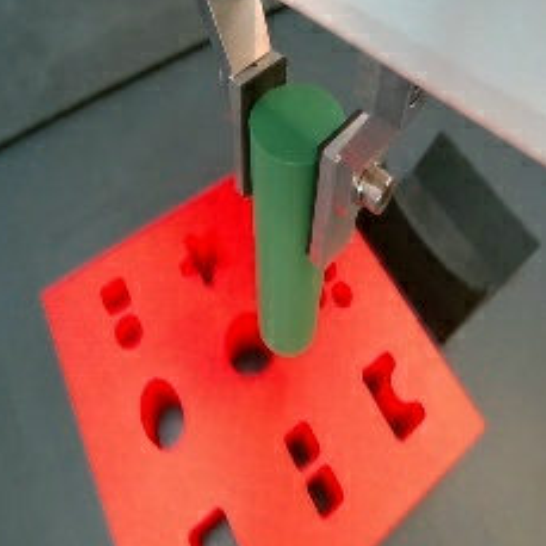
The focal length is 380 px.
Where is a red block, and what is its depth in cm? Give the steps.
Position in the image: (311, 461)
Endpoints: (100, 494), (403, 305)
Size in pixels = √((403 − 100)² + (494 − 305)²) = 357 px
Physical size ≈ 22.5 cm
Distance from the camera = focal length × physical size / size in pixels = 380 × 22.5 / 357 = 23.9 cm
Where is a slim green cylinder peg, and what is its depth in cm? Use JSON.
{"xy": [289, 122], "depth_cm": 12.4}
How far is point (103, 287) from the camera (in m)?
0.275
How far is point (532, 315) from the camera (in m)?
0.332
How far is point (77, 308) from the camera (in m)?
0.269
